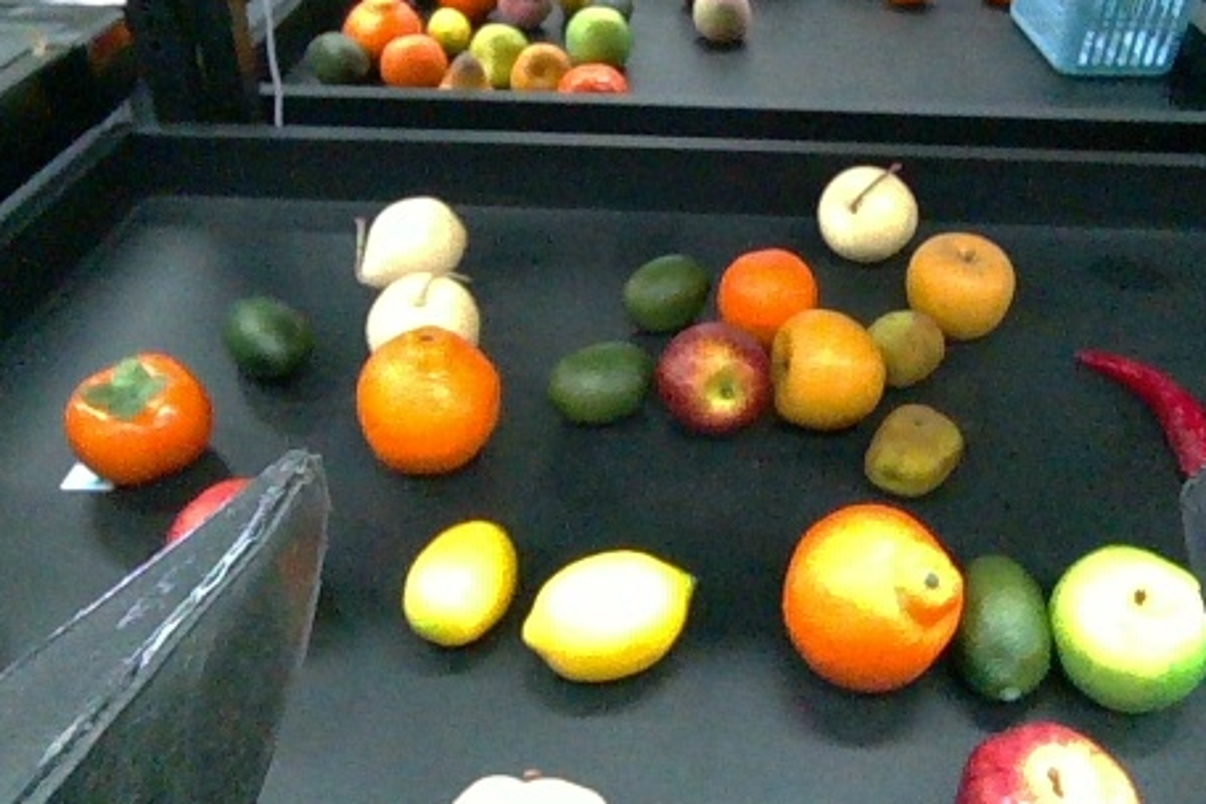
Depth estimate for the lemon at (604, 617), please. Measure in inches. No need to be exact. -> 23 in
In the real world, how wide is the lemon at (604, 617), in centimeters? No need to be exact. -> 8 cm
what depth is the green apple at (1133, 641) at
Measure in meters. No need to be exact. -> 0.56 m
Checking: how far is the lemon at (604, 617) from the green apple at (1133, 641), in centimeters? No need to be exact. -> 28 cm
